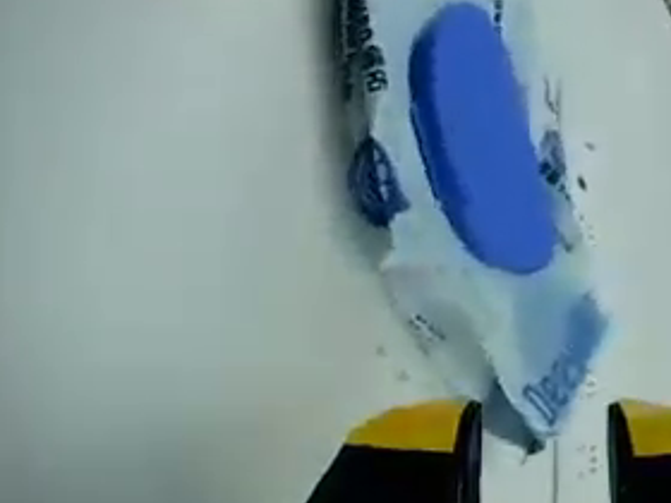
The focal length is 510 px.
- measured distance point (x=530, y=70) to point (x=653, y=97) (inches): 13
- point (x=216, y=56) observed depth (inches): 5
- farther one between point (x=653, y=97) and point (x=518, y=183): point (x=653, y=97)
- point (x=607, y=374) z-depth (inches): 10
